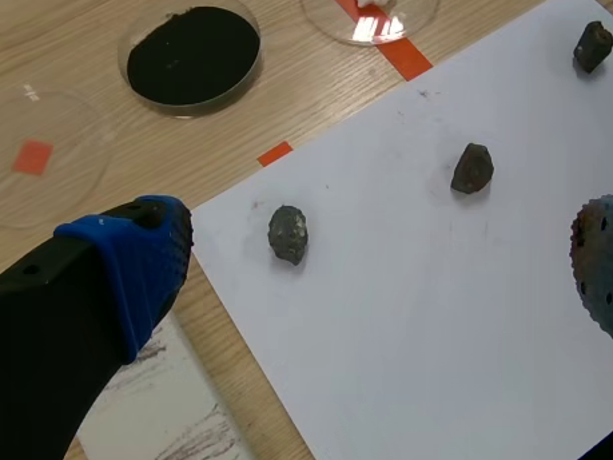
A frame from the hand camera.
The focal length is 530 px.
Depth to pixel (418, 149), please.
0.292 m
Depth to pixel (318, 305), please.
0.265 m
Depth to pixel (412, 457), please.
0.236 m
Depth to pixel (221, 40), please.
0.327 m
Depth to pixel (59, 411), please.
0.081 m
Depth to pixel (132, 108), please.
0.317 m
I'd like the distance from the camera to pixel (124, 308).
0.092 m
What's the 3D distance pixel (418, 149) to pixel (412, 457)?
0.160 m
